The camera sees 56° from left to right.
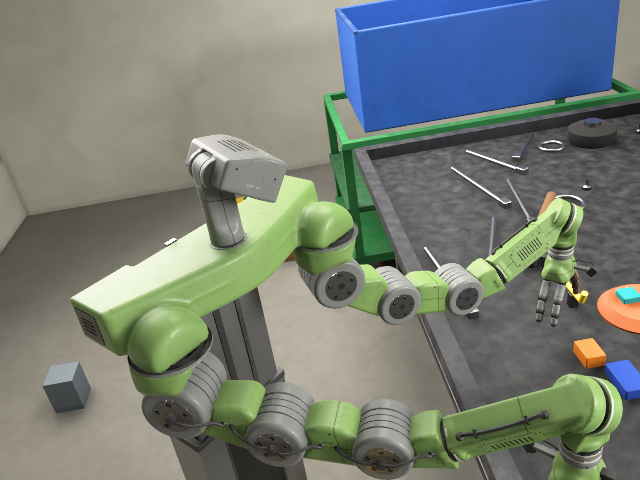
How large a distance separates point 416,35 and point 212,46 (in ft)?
6.960

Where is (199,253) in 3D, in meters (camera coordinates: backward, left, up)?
(-1.049, 0.208, -0.023)

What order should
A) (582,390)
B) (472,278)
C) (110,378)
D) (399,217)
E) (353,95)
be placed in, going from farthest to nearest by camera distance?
1. (353,95)
2. (110,378)
3. (399,217)
4. (472,278)
5. (582,390)

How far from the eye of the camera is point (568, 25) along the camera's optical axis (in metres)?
2.950

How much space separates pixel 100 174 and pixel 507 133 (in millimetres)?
3378

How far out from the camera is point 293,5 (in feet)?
14.612

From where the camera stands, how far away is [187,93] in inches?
184.43

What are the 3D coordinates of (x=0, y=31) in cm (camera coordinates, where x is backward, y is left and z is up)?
(-433.5, 228.5, 149.1)

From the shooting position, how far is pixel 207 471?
1.317 meters

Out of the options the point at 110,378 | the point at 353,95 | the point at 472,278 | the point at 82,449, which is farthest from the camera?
the point at 353,95

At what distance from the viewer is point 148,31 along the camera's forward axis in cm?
443.7

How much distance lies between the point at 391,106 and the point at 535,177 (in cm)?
89.1

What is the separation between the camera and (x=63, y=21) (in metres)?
4.346

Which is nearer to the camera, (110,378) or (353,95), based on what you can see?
(110,378)

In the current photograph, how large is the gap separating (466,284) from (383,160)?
5.097ft

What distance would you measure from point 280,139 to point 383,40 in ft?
7.041

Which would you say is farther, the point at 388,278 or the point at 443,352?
the point at 443,352

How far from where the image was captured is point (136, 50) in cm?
449.3

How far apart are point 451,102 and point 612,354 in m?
1.823

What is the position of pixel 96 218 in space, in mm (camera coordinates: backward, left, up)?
(-4791, 1767, 170)

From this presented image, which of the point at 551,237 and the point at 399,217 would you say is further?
the point at 399,217

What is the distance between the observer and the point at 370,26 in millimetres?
3533

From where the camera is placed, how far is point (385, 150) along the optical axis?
2.835 meters
